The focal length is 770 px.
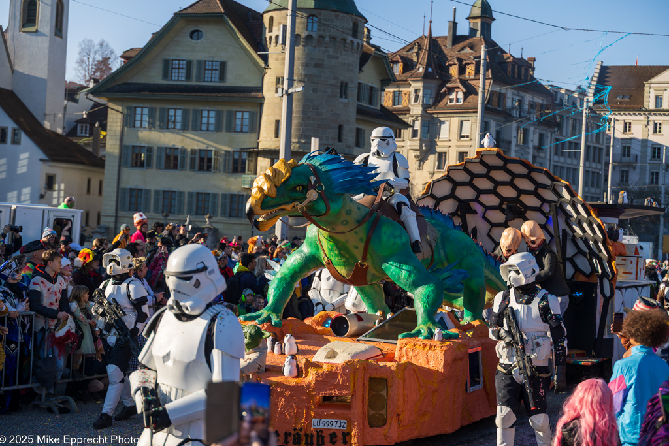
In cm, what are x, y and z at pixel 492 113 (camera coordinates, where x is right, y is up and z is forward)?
(1159, 803, 5650)

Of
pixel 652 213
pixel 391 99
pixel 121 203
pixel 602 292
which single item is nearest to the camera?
pixel 602 292

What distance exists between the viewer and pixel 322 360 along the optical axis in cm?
698

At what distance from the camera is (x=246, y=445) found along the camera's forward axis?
2.59 m

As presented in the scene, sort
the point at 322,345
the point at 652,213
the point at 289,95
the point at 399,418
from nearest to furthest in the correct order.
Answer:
the point at 399,418 < the point at 322,345 < the point at 652,213 < the point at 289,95

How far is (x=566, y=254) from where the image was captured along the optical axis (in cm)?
1055

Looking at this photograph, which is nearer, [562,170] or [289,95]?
[289,95]

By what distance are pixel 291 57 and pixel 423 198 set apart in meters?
8.02

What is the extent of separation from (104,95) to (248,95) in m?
7.41

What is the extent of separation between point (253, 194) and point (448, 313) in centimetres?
258

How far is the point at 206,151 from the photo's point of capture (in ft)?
129

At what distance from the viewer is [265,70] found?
38.0 metres

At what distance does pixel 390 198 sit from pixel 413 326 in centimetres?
141

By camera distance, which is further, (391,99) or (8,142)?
(391,99)

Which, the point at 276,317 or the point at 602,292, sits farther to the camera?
the point at 602,292

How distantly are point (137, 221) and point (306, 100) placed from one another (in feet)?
73.9

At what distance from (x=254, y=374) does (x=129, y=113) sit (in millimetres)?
34671

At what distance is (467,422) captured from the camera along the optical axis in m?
7.63

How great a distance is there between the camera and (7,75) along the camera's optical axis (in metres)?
42.2

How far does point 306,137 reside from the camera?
3619cm

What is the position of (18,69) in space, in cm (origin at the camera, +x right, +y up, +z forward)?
(-1741, 846, 4259)

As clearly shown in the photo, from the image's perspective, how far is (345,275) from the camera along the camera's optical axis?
812 centimetres

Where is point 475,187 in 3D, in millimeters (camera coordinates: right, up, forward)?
(2034, 510, 11164)
